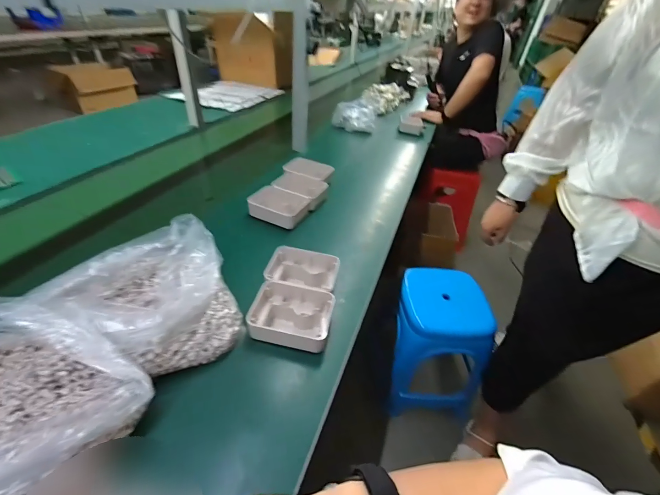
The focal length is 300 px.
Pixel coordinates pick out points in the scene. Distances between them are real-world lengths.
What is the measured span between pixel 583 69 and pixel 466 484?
780 millimetres

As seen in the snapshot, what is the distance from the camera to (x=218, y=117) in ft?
4.496

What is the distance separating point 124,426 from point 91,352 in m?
0.094

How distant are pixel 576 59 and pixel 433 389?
3.938 feet

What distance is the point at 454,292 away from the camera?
0.999m

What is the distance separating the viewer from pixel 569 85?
0.645 m

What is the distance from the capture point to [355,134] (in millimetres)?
1265

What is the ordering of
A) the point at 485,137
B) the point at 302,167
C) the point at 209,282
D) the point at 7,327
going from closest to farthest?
the point at 7,327 < the point at 209,282 < the point at 302,167 < the point at 485,137

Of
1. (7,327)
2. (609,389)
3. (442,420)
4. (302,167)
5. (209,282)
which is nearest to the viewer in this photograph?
(7,327)

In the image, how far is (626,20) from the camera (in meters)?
0.532

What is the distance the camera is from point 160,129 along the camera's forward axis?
3.791 ft

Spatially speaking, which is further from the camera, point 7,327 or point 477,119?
point 477,119

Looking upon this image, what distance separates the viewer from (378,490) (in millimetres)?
233

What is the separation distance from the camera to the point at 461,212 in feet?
6.076

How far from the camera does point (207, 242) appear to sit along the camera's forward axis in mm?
543

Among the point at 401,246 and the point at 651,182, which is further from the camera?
the point at 401,246

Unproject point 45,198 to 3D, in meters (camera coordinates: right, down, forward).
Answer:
(-0.812, -0.139, 0.862)

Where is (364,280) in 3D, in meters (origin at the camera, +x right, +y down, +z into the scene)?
(0.071, 0.068, 0.628)

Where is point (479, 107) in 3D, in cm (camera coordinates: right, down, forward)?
(75.1, -70.3, 152.3)

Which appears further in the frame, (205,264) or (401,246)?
(401,246)

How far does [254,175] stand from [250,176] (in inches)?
0.60

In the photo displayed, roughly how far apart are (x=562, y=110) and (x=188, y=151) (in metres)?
1.196

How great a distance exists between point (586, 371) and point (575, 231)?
0.855 meters
